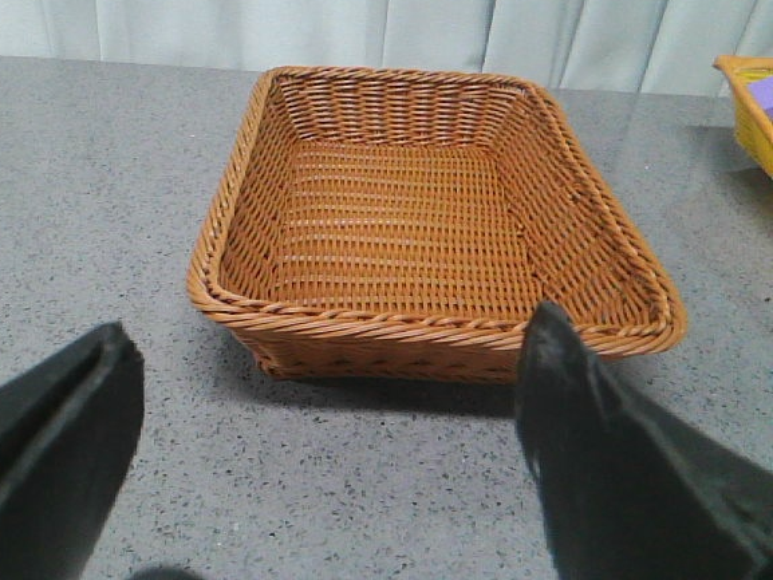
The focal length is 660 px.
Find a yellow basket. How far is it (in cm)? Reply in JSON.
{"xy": [753, 127], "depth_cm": 54.3}
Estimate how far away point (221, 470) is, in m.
0.304
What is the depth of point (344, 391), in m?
0.348
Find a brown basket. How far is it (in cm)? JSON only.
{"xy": [395, 217], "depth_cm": 48.0}
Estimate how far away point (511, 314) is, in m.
0.395
